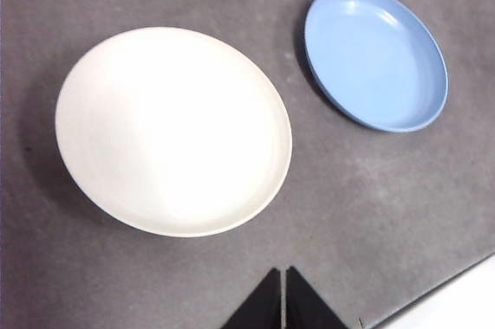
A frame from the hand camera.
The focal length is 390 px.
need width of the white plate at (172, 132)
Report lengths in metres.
Approximately 0.201 metres.
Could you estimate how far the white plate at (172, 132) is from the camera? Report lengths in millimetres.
Approximately 369 millimetres.
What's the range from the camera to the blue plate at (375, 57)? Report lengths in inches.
Approximately 19.7 inches.
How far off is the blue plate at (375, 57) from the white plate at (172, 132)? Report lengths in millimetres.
Approximately 281 millimetres.
